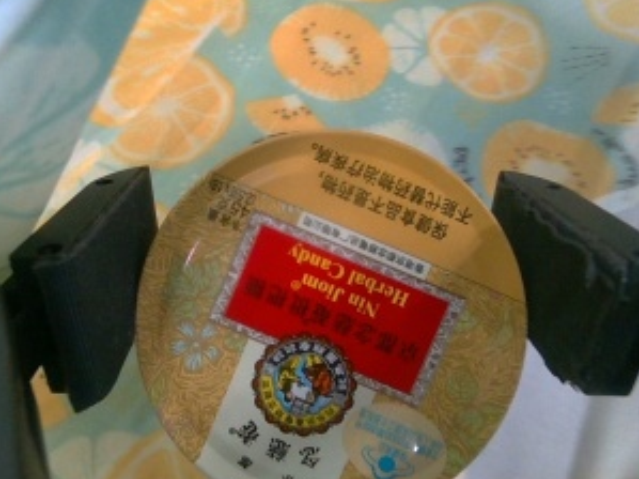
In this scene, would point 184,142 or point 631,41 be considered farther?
point 631,41

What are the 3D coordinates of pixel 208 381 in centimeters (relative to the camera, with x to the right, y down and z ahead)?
(-1.8, 2.3, 7.4)

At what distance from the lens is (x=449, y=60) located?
193 millimetres

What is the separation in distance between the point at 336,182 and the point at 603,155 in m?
0.15

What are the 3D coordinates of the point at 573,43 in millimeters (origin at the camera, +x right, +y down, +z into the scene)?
(105, -81, 199)

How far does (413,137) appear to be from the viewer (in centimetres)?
17.7

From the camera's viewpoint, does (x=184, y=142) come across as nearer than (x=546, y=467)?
No

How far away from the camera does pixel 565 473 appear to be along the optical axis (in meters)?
0.14

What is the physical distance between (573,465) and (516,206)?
0.10 meters

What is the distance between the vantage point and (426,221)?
7.7 centimetres

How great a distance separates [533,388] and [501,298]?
91mm

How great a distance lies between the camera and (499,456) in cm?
14.2

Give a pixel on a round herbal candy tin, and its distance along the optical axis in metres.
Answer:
(330, 315), 0.076 metres

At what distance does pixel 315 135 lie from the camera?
0.08 meters

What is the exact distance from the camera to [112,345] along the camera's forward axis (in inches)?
3.03

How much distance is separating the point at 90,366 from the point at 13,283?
1.7cm

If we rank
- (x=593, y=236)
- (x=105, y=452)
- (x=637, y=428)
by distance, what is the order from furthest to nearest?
(x=637, y=428) > (x=105, y=452) > (x=593, y=236)

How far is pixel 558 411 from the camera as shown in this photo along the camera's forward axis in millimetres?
149
